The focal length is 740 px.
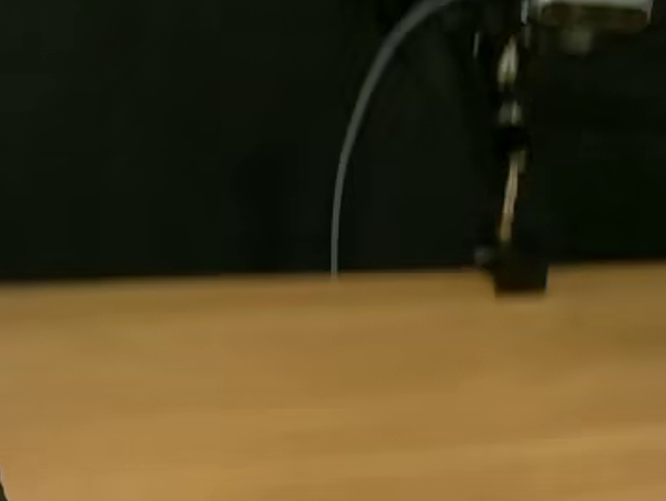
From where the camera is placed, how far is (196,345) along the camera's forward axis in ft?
1.837

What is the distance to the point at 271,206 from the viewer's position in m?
0.716

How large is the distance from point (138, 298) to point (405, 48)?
12.81 inches

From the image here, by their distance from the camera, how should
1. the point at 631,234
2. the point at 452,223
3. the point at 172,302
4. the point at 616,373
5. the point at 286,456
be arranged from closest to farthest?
the point at 286,456 → the point at 616,373 → the point at 172,302 → the point at 452,223 → the point at 631,234

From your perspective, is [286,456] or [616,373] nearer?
[286,456]

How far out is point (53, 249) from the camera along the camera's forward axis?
2.282 feet

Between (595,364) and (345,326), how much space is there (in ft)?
0.641

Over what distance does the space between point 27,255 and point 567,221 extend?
549 millimetres

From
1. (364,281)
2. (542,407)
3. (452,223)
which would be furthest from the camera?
(452,223)

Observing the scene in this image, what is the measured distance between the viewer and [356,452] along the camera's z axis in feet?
1.521

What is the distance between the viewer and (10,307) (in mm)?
594

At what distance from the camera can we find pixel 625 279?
0.685 metres

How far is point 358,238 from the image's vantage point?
2.433ft

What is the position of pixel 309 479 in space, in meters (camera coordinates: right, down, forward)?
(-0.014, 0.137, 0.442)

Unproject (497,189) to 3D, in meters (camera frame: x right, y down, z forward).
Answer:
(0.166, -0.062, 0.741)

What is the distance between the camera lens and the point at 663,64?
73.0 centimetres

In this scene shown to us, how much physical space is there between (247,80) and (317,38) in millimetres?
72

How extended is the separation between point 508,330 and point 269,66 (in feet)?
1.019

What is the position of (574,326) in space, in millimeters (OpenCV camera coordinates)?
(201, 63, 609)

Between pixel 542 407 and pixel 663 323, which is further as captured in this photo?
pixel 663 323

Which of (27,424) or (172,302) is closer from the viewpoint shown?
(27,424)

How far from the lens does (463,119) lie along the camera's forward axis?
70.7cm

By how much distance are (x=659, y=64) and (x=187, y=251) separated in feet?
1.663
